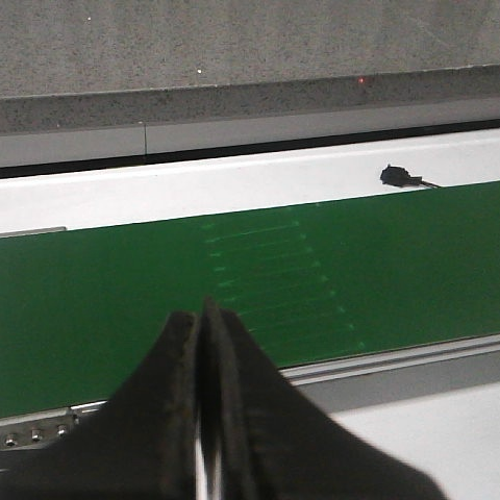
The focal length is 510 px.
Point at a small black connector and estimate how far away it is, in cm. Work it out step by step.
Position in the image: (394, 176)
Opposite edges: (382, 173), (433, 183)
Span in the image = sqrt((433 - 382)^2 + (183 - 173)^2) = 52 px
Physical span: about 5.7 cm
Distance = focal length * physical span / span in the image = 510 * 5.7 / 52 = 55.9 cm
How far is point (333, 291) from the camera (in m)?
0.367
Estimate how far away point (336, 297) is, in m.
0.363
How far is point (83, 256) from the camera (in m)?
0.385
